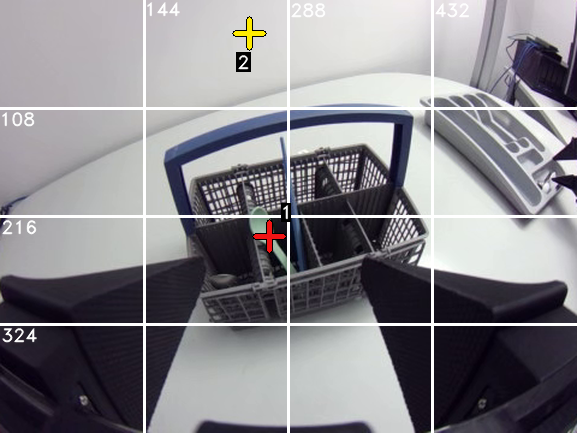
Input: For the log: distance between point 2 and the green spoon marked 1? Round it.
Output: Approximately 0.53 metres.
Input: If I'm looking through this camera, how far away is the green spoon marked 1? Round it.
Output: Approximately 0.26 metres.
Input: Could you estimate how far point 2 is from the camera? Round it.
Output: Approximately 0.54 metres.
